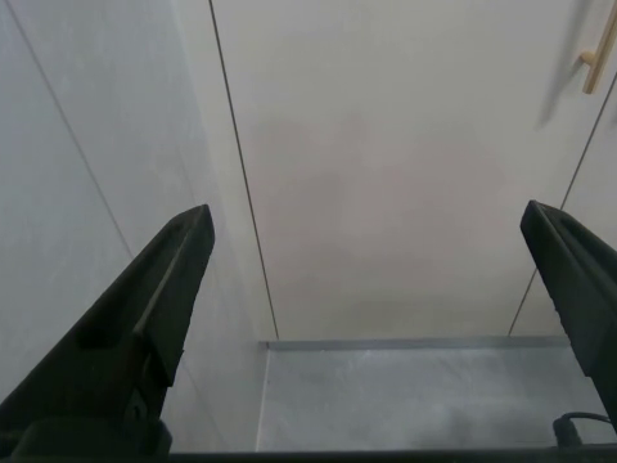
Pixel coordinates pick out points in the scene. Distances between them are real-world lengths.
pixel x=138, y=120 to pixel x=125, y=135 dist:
2.4 cm
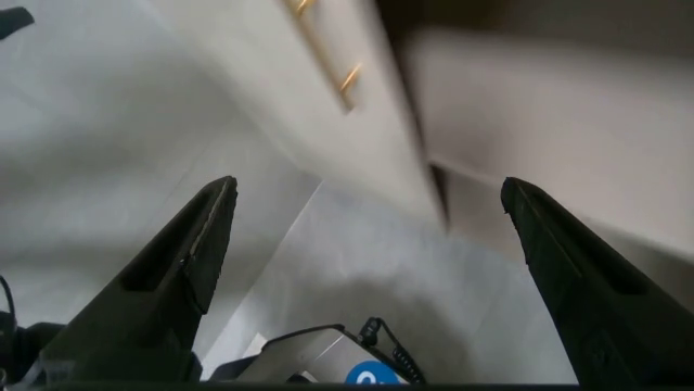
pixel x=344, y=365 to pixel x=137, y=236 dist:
45.8 cm
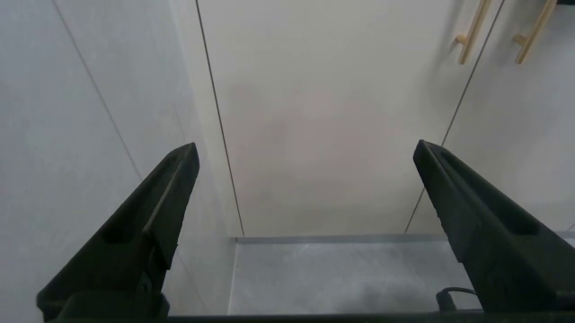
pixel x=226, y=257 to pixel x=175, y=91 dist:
43.9 cm
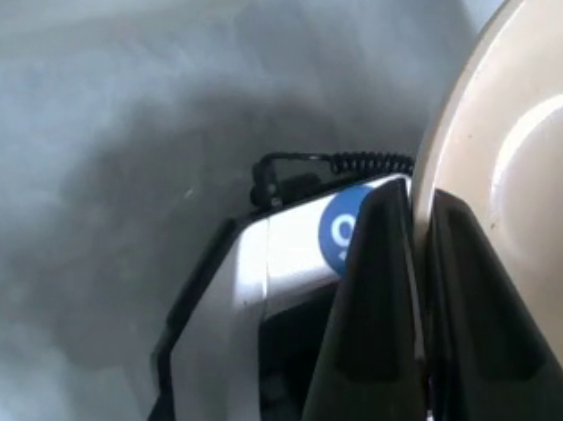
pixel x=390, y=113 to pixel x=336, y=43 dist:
12.9 cm
